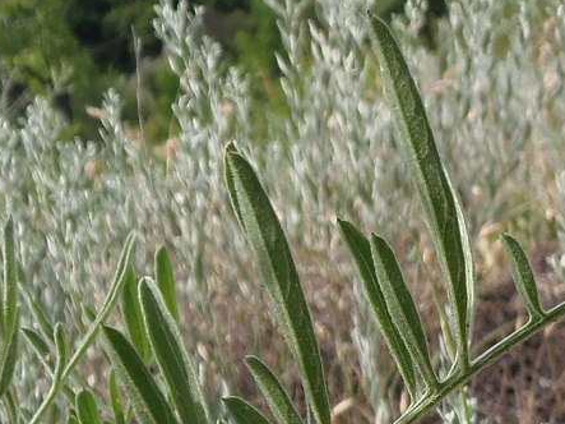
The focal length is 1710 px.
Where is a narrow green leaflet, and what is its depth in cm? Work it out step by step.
Pixel: (431, 185)
Opposite edges: (375, 17), (467, 362)
Size in the image = √((467 - 375)² + (362 - 17)²) = 357 px
Real size ≈ 4.3 cm
Depth = focal length × real size / size in the image = 1710 × 4.3 / 357 = 20.6 cm
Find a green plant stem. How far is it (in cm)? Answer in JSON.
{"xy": [421, 413], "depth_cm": 20.9}
